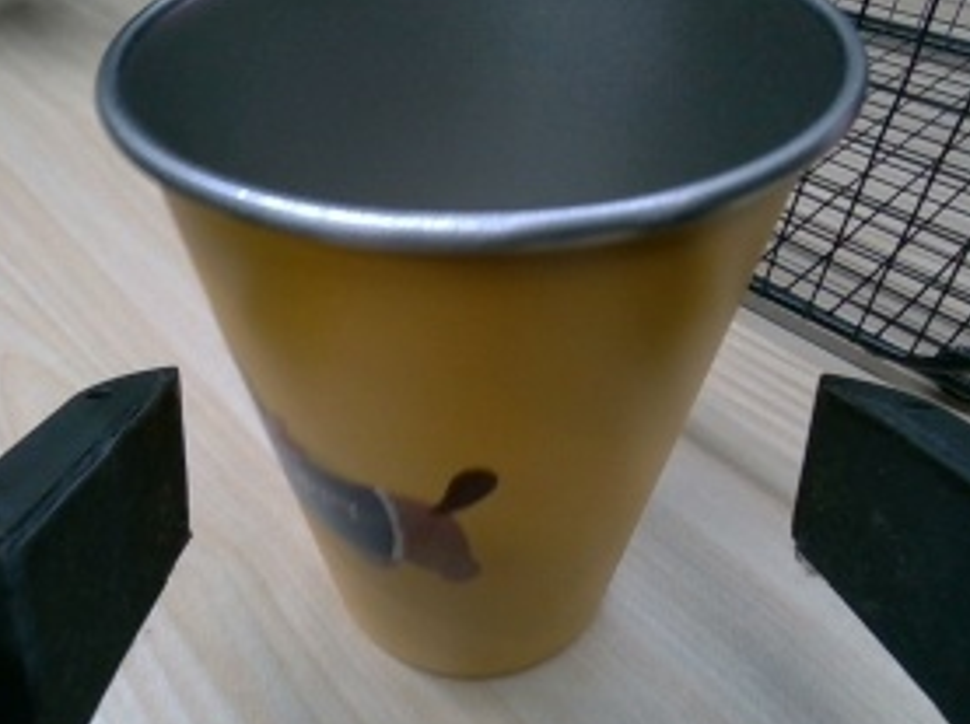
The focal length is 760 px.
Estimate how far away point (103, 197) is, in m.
0.278
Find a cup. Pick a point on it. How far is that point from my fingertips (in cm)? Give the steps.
Where the fingertips would meet: pixel (475, 393), depth ~ 11.2 cm
Cup: pixel (474, 131), depth ~ 13.1 cm
Forward = object depth - fingertip depth = 13.1 - 11.2 = 1.9 cm
Right of the fingertips ~ 0.1 cm
Down from the fingertips ~ -4.4 cm
Total distance = sqrt(forward**2 + right**2 + down**2) = sqrt(1.9**2 + 0.1**2 + (-4.4)**2) = 4.8 cm
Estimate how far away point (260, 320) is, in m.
0.080
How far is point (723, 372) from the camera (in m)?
0.201
